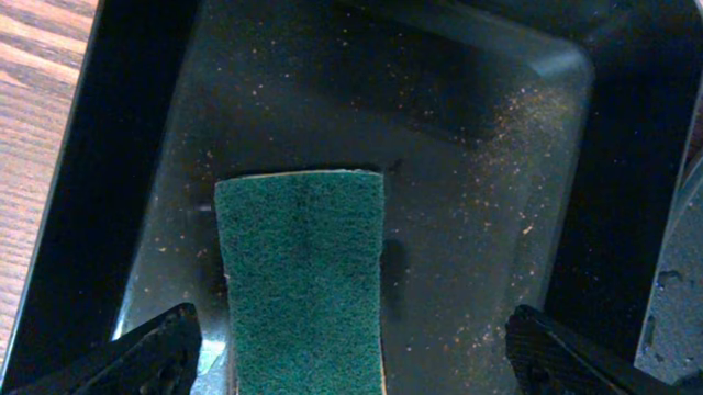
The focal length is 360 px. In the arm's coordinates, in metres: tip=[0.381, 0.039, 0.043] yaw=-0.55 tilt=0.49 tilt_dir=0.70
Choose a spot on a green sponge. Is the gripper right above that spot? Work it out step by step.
Green sponge: pixel (301, 273)
Going straight down, the gripper lands at: (335, 290)
Offset right in the image: about -0.012 m
Offset up in the image: about 0.007 m
Image right, in the arm's axes = (cos(yaw), sin(yaw)) = (cos(-0.55), sin(-0.55)) = (0.853, -0.523)
Image up, in the arm's axes = (-sin(yaw), cos(yaw)) = (0.523, 0.853)
Move = offset right * image right + offset up * image up = -0.012 * (0.853, -0.523) + 0.007 * (0.523, 0.853) = (-0.007, 0.012) m
New position = tip + move = (0.381, 0.039) + (-0.007, 0.012) = (0.374, 0.051) m
Length of the move = sqrt((-0.007)^2 + 0.012^2) = 0.014 m
Lined up (within 0.02 m)? 0.014 < 0.02, so yes
